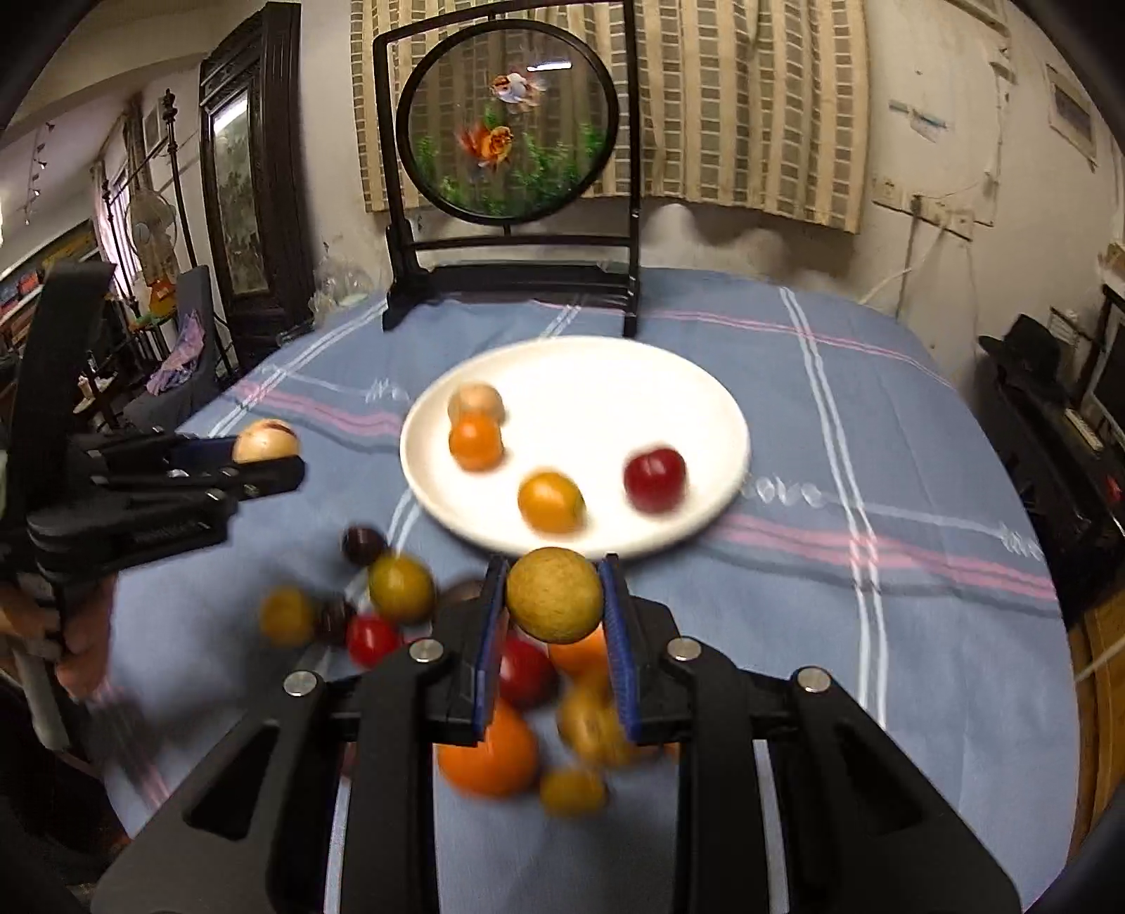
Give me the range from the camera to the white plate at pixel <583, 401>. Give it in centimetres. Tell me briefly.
The camera is separated from the white plate at pixel <583, 401> by 37.4cm.
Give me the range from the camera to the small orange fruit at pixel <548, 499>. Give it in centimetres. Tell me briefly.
The camera is separated from the small orange fruit at pixel <548, 499> by 24.8cm.
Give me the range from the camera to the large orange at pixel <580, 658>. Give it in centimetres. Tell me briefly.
The camera is separated from the large orange at pixel <580, 658> by 18.0cm.
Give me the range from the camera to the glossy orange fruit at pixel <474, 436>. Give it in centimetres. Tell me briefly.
The camera is separated from the glossy orange fruit at pixel <474, 436> by 29.9cm.
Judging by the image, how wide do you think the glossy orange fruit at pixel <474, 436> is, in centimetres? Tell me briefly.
The breadth of the glossy orange fruit at pixel <474, 436> is about 3.8cm.
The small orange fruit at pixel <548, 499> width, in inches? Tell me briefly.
Side to side, the width of the small orange fruit at pixel <548, 499> is about 1.5in.
